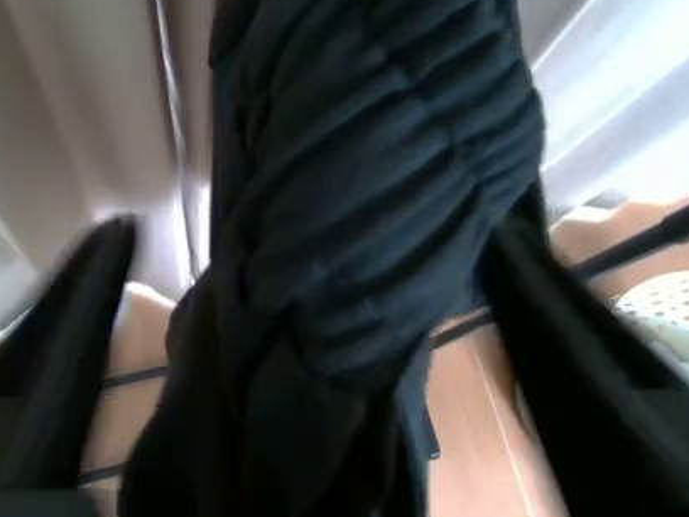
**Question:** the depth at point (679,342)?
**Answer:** 1.248 m or so.

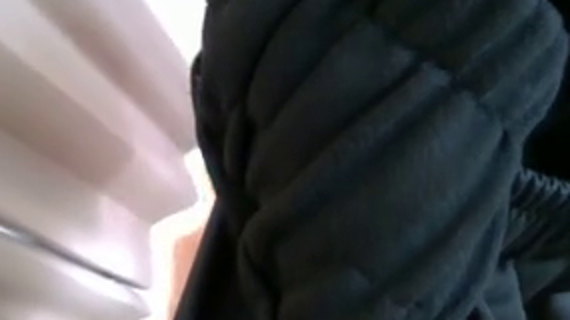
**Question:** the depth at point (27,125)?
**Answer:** 0.966 m or so.

